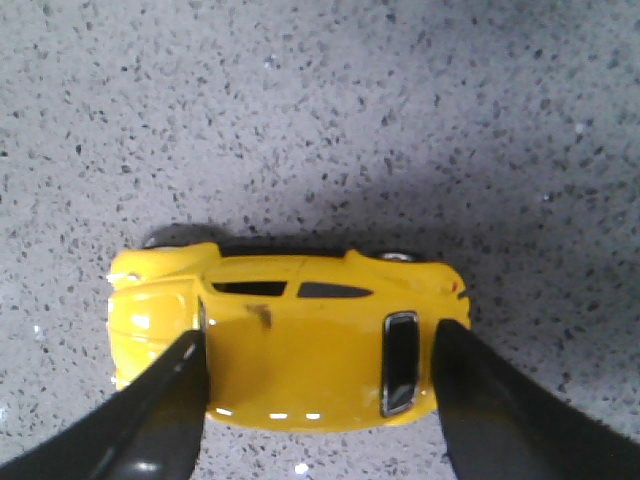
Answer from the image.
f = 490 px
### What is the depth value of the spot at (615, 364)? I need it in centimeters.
14.6 cm

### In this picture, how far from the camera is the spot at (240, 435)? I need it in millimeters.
164 mm

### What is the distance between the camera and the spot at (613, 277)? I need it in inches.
5.6 in

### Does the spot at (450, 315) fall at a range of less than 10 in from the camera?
yes

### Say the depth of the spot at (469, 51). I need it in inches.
5.5 in

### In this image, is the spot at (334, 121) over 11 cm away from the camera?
yes

